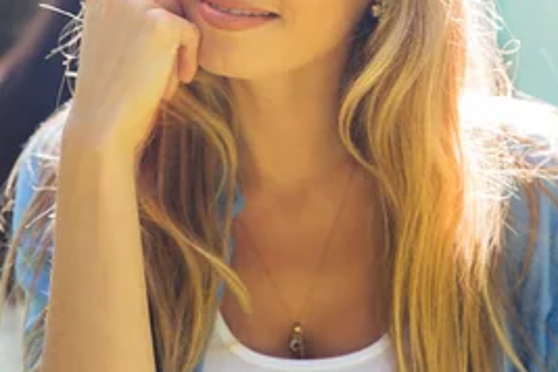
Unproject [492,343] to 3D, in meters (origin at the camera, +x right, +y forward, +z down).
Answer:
(0.23, 1.92, 0.17)

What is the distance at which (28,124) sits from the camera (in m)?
2.60

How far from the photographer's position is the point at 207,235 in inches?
78.6

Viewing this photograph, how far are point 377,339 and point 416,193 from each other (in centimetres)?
17

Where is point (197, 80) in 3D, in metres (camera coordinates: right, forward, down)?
(-0.09, 2.00, -0.12)

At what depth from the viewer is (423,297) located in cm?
190

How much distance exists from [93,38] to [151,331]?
327mm

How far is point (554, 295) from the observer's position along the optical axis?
1.91m

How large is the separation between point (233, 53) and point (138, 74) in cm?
11

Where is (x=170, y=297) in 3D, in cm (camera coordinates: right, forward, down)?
(-12, 195, 12)

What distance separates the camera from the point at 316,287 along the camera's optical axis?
6.57ft

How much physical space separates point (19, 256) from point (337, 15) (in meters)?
0.47

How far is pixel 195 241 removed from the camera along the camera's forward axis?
197cm

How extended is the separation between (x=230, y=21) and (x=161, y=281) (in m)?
0.31

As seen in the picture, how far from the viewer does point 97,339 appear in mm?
1802

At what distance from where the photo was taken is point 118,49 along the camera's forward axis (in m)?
1.85

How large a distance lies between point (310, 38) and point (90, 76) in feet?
0.79

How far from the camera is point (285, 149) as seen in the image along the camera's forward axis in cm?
204
